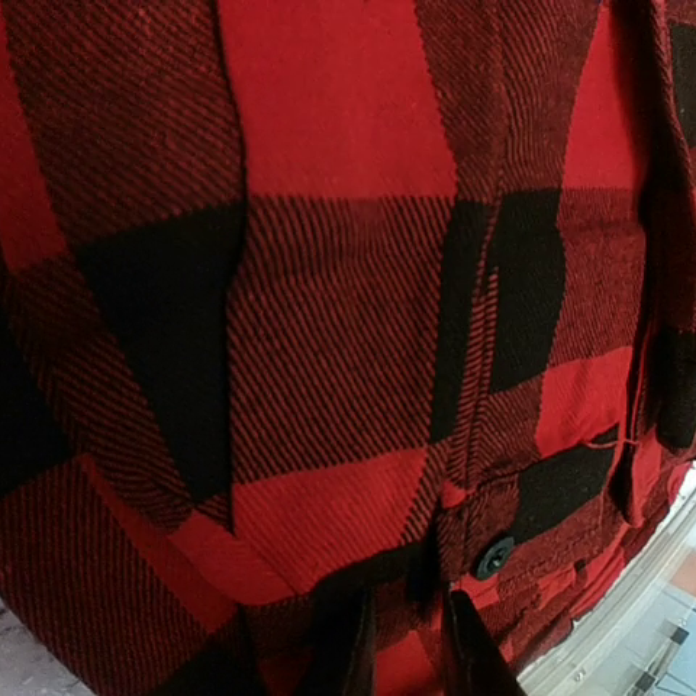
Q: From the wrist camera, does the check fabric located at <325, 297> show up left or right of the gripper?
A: left
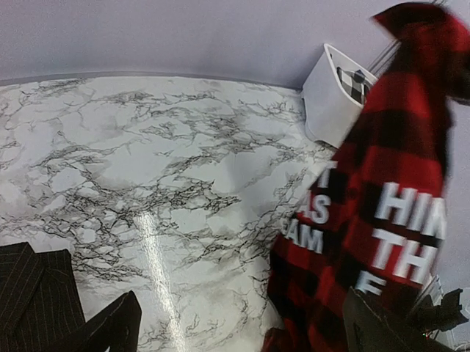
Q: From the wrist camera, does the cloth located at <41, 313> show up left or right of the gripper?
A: left
